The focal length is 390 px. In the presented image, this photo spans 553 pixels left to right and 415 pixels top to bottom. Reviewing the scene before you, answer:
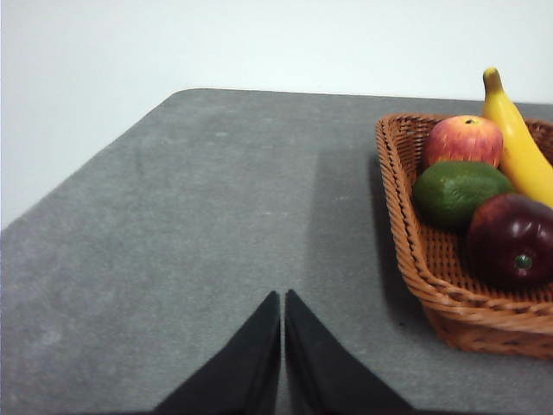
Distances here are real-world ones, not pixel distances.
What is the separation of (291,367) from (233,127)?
491 millimetres

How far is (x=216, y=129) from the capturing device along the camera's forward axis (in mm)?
558

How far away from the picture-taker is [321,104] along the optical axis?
0.664 meters

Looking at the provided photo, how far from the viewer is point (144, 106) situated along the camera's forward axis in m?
0.739

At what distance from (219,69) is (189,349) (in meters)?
0.558

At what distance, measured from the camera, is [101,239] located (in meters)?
0.336

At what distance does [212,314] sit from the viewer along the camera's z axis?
0.270m

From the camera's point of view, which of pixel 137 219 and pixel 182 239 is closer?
pixel 182 239

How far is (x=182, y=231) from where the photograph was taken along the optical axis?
0.348 m

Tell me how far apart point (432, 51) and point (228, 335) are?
588mm

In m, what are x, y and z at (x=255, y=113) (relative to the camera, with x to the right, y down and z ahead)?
(-0.044, -0.149, 0.619)

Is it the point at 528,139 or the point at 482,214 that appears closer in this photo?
the point at 482,214

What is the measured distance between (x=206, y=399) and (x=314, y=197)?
1.106ft

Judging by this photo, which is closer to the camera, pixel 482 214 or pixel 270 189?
pixel 482 214

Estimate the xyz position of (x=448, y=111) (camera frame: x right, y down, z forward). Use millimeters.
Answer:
(268, -157, 638)

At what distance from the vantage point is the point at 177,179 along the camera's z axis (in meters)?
0.428

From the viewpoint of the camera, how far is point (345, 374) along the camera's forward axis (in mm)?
76
